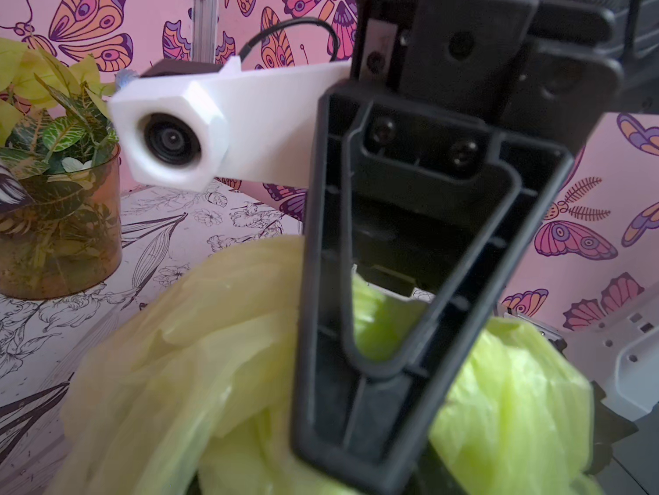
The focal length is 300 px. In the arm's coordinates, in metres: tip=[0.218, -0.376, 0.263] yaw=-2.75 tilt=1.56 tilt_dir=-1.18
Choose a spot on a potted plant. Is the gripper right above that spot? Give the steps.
Potted plant: at (41, 219)
Going straight down, the gripper lands: below the picture
Gap right in the picture: about -0.298 m
Gap up in the picture: about 0.229 m
Picture right, in the arm's axes = (cos(yaw), sin(yaw)) = (cos(-2.75), sin(-2.75)) = (-0.924, -0.382)
Picture up, in the arm's axes = (-sin(yaw), cos(yaw)) = (0.382, -0.924)
Move = gap right * picture right + gap up * picture up = -0.298 * (-0.924, -0.382) + 0.229 * (0.382, -0.924) = (0.363, -0.098) m
Target = tip + move = (0.218, -0.376) + (0.363, -0.098) = (0.581, -0.474) m
Distance to move = sqrt(0.363^2 + (-0.098)^2) = 0.376 m
Lined up (within 0.02 m)? 0.376 >= 0.02, so no
